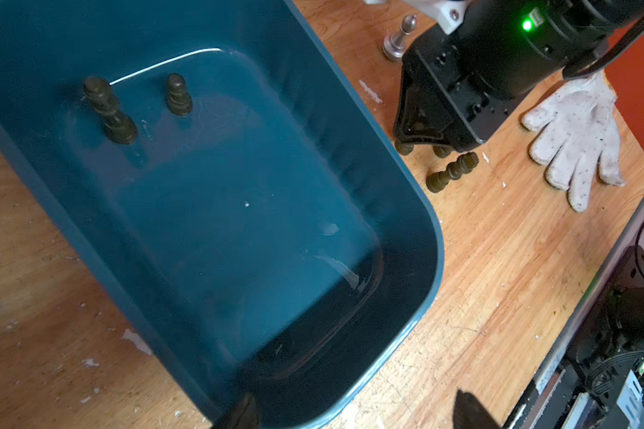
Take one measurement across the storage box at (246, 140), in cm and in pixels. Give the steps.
True size ≈ 16.5 cm
Opposite edges: (85, 262), (340, 71)
Size in the image = √((340 − 85)² + (262 − 71)²) = 319 px
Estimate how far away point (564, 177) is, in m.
0.367
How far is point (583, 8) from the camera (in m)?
0.135
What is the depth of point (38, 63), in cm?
16.3
